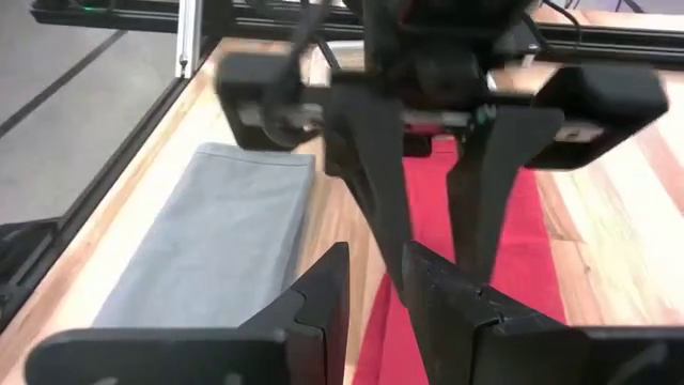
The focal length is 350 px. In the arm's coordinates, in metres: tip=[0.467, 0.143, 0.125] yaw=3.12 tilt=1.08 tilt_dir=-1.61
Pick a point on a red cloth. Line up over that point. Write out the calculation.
Red cloth: pixel (390, 363)
Spot straight below the gripper: (352, 370)
Gap right in the picture ≈ 0.022 m
Gap up in the picture ≈ 0.002 m
Picture right, in the arm's axes = (cos(yaw), sin(yaw)) = (cos(3.12), sin(3.12)) = (-1.000, 0.022)
Picture up, in the arm's axes = (-sin(yaw), cos(yaw)) = (-0.022, -1.000)
Move = gap right × picture right + gap up × picture up = 0.022 × (-1.000, 0.022) + 0.002 × (-0.022, -1.000) = (-0.022, -0.002) m
Goal = tip + move = (0.467, 0.143) + (-0.022, -0.002) = (0.445, 0.141) m
Distance to move = √((-0.022)² + (-0.002)²) = 0.022 m
Already lined up (within 0.02 m)? 0.022 ≥ 0.02, so no
